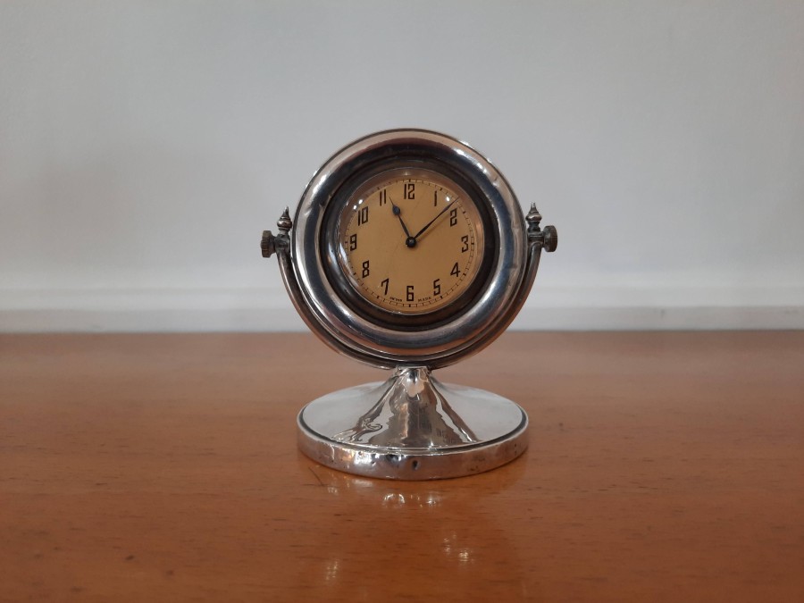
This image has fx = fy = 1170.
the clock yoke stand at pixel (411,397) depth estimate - 356 millimeters
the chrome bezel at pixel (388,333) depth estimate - 346 millimeters
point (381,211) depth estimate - 346 millimeters
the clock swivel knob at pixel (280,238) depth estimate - 353 millimeters
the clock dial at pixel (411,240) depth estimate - 345 millimeters
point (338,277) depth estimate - 350 millimeters
